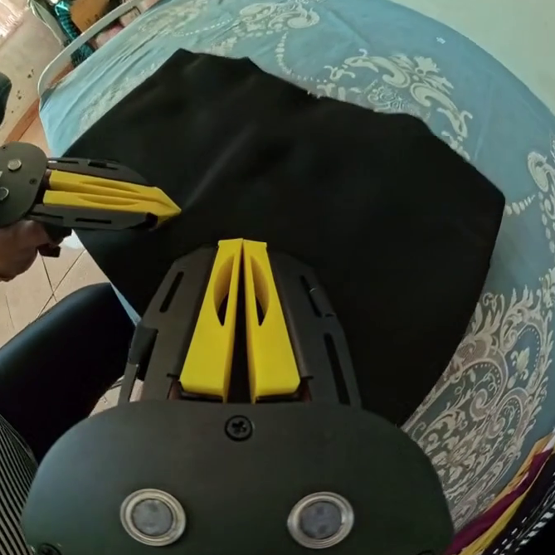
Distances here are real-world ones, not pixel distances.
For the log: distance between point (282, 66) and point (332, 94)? 13.1 cm
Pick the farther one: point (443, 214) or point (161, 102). Point (161, 102)
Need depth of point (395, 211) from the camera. 22.5 cm
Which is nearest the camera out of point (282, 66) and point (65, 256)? Point (282, 66)
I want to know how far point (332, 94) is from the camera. 32.4 cm
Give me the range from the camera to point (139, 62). 39.4 cm
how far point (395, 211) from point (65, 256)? 153.0 cm
